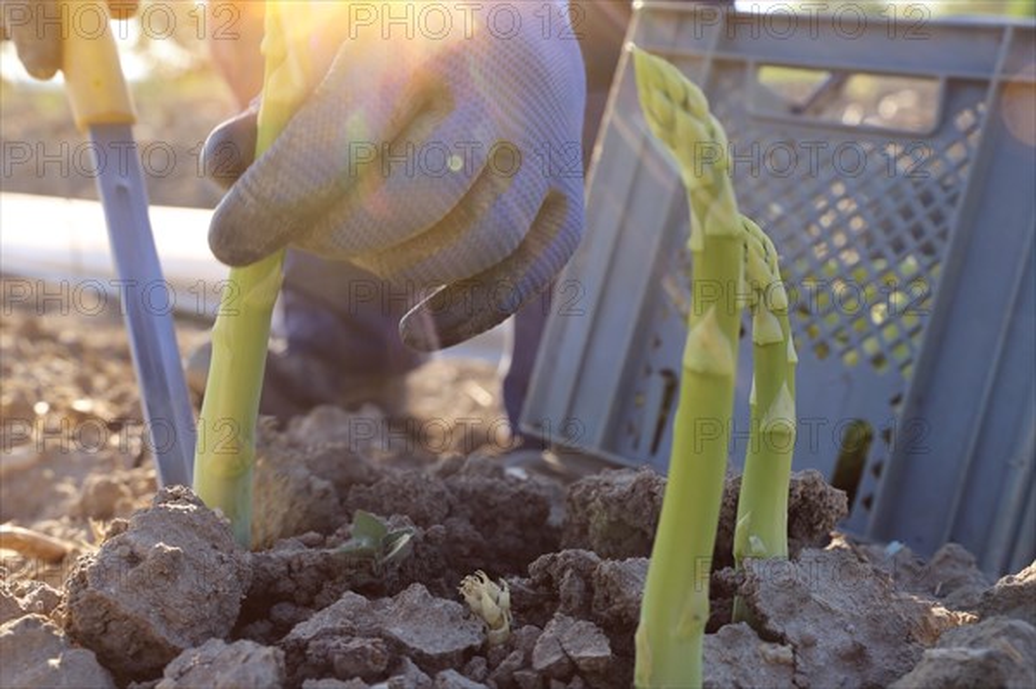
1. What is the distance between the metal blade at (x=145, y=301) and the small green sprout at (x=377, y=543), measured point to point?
about 21.7 cm
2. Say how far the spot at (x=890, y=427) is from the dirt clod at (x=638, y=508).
about 31.3 cm
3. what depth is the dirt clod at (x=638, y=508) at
about 101.2 cm
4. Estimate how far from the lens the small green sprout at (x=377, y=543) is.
about 97.9 cm
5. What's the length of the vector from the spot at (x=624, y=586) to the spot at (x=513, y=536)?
about 17.6 cm
